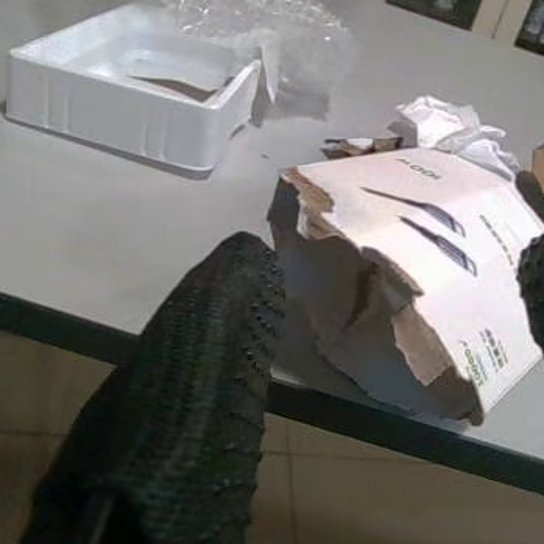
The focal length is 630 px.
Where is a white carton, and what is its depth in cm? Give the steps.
Pixel: (145, 114)
Edges: (23, 45), (250, 112)
Apparent span = √((250 - 23)² + (112 - 45)²) = 237 px
Real span ≈ 11.3 cm
Depth = focal length · real span / apparent span = 630 · 11.3 / 237 = 30.0 cm
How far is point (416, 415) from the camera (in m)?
0.203
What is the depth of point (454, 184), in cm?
25.6
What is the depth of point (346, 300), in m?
0.195
